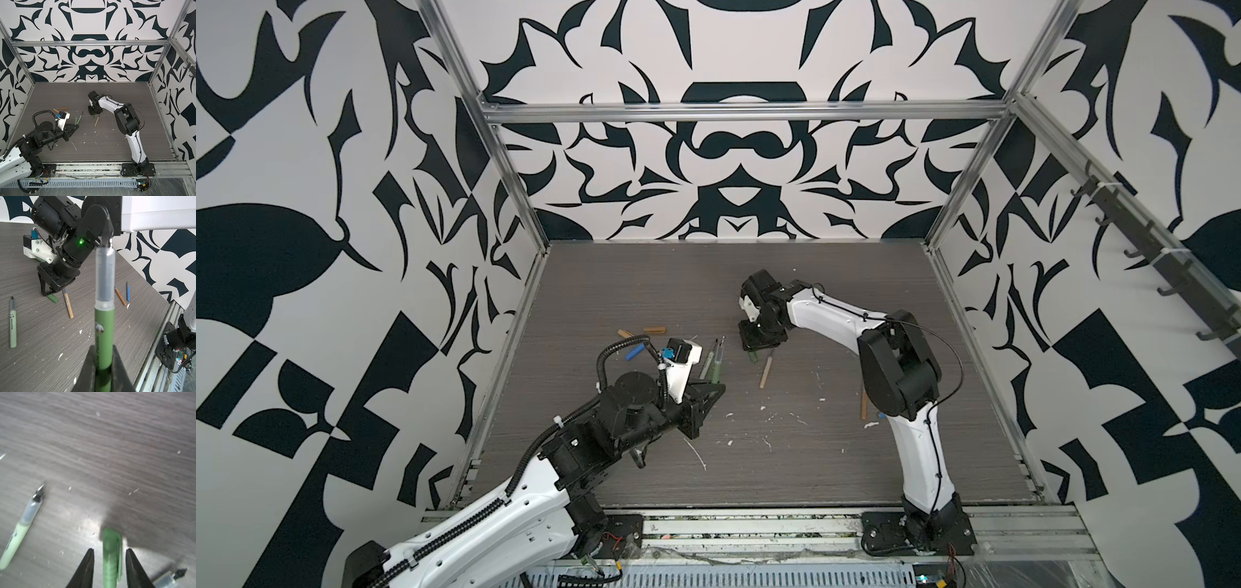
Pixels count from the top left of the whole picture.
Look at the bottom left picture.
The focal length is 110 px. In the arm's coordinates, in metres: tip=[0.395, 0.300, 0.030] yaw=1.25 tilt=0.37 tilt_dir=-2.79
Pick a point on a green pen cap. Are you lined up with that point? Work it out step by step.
Green pen cap: pixel (111, 558)
Going straight down, the gripper lands at: (109, 552)
Error right in the image ≈ 0.001 m
Error up in the image ≈ -0.006 m
Image right, in the arm's axes = (cos(yaw), sin(yaw)) = (cos(1.25), sin(1.25)) = (0.315, 0.949)
Image up, in the arm's axes = (-sin(yaw), cos(yaw)) = (-0.949, 0.315)
Move = error right × image right + error up × image up = 0.001 × (0.315, 0.949) + (-0.006) × (-0.949, 0.315) = (0.006, -0.001) m
New position = tip + move = (0.395, 0.300) + (0.006, -0.001) = (0.401, 0.299) m
Length of the move = √(0.006² + (-0.001)²) = 0.006 m
Lined up (within 0.02 m)? 0.006 < 0.02, so yes
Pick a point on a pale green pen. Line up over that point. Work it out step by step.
Pale green pen: pixel (18, 533)
Going straight down, the gripper lands at: (109, 552)
Error right in the image ≈ -0.098 m
Error up in the image ≈ 0.005 m
Image right, in the arm's axes = (cos(yaw), sin(yaw)) = (cos(1.25), sin(1.25)) = (0.315, 0.949)
Image up, in the arm's axes = (-sin(yaw), cos(yaw)) = (-0.949, 0.315)
Move = error right × image right + error up × image up = -0.098 × (0.315, 0.949) + 0.005 × (-0.949, 0.315) = (-0.036, -0.091) m
New position = tip + move = (0.395, 0.300) + (-0.036, -0.091) = (0.359, 0.209) m
Length of the move = √((-0.036)² + (-0.091)²) = 0.098 m
Already lined up (within 0.02 m)? 0.098 ≥ 0.02, so no
